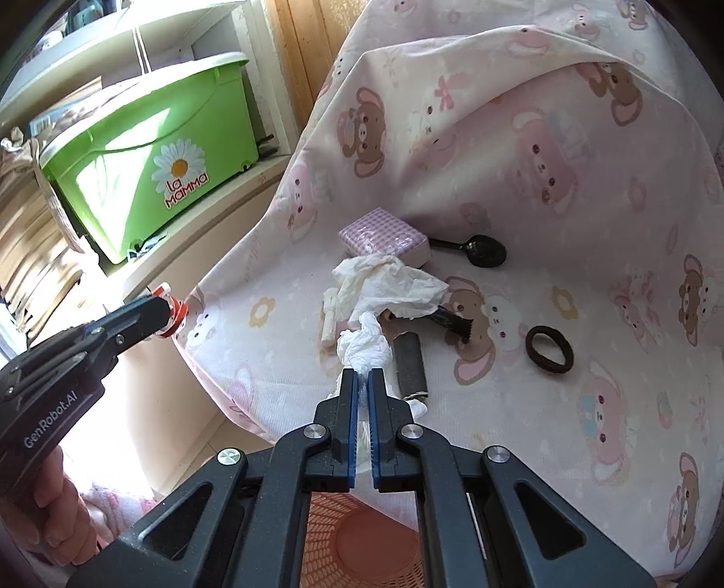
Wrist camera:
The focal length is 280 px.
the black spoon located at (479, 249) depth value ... 23.1 cm.
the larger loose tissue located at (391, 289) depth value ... 18.7 cm.
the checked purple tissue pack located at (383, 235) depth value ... 23.4 cm.
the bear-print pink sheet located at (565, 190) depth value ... 15.9 cm.
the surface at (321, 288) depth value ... 24.9 cm.
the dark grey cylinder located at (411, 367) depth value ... 16.9 cm.
